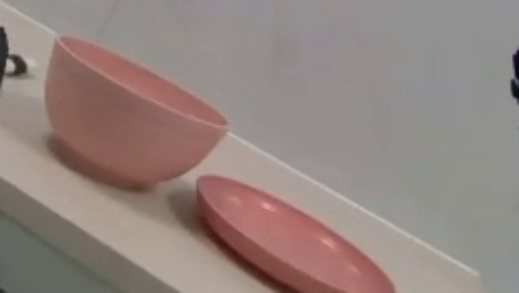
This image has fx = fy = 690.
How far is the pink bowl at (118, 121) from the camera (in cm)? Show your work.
Actual size ≈ 11.8 cm
Opposite edges: (47, 86), (199, 162)
Size in pixels = √((199 − 47)² + (162 − 86)²) = 170 px
Distance = focal length × actual size / size in pixels = 690 × 11.8 / 170 = 47.9 cm
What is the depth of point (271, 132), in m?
0.963
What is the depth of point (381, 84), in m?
0.913
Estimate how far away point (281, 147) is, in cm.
95.7
